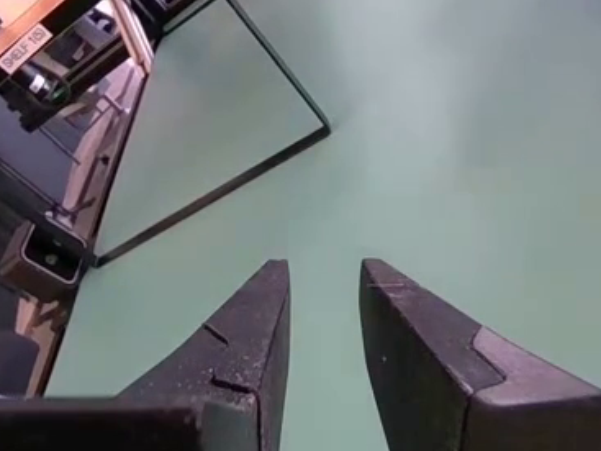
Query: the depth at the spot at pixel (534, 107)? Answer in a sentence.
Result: From the viewpoint of this photo, the spot at pixel (534, 107) is 232 mm away.
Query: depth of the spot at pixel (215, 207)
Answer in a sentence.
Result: The distance between the lens and the spot at pixel (215, 207) is 344 mm.
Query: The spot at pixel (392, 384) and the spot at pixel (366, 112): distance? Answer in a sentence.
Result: Measured in 3D, the distance from the spot at pixel (392, 384) to the spot at pixel (366, 112) is 237 mm.
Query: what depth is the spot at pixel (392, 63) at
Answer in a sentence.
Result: The z-distance from the camera to the spot at pixel (392, 63) is 323 mm.
